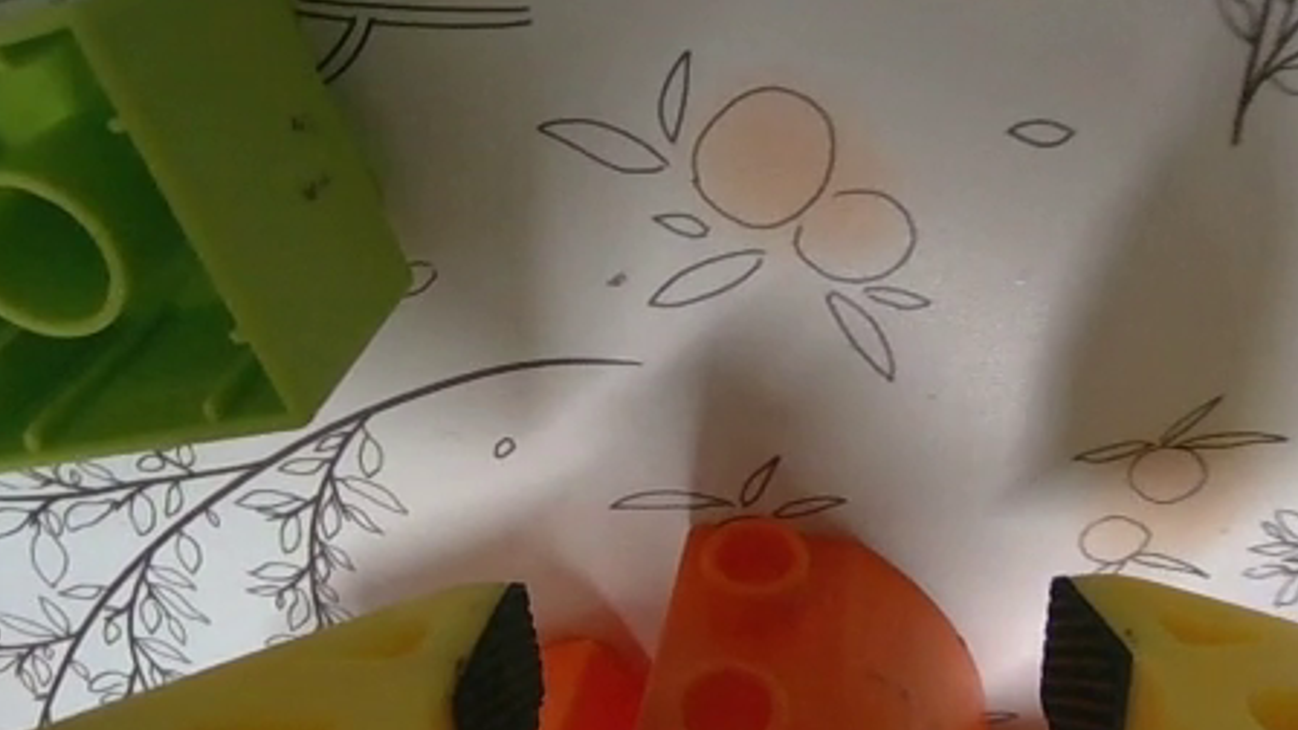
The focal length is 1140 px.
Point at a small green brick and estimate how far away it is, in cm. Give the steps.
Location: (108, 204)
Edges: (24, 12), (179, 443)
Apparent span = sqrt((179 - 24)**2 + (443 - 12)**2) = 458 px
True span ~ 3.1 cm
Depth = focal length * true span / apparent span = 1140 * 3.1 / 458 = 7.7 cm
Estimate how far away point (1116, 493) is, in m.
0.102
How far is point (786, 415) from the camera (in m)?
0.102
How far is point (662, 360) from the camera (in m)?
0.101
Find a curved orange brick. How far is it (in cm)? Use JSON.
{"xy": [801, 725], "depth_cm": 9.1}
